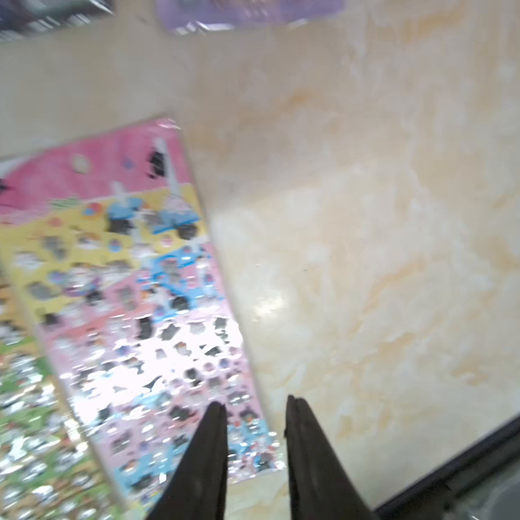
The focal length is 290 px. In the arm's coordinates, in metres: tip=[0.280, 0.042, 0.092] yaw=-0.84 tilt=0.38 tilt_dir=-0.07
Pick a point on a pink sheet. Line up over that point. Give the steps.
Pink sheet: at (139, 293)
Where the gripper would land: (220, 314)
Gap right in the image ≈ -0.045 m
Gap up in the image ≈ 0.016 m
Image right, in the arm's axes = (cos(yaw), sin(yaw)) = (cos(-0.84), sin(-0.84)) = (0.667, -0.745)
Image up, in the arm's axes = (-sin(yaw), cos(yaw)) = (0.745, 0.667)
Move = gap right × image right + gap up × image up = -0.045 × (0.667, -0.745) + 0.016 × (0.745, 0.667) = (-0.018, 0.044) m
Target = tip + move = (0.280, 0.042) + (-0.018, 0.044) = (0.262, 0.086) m
Distance to move = √((-0.018)² + 0.044²) = 0.048 m
Already lined up (within 0.02 m)? 0.048 ≥ 0.02, so no
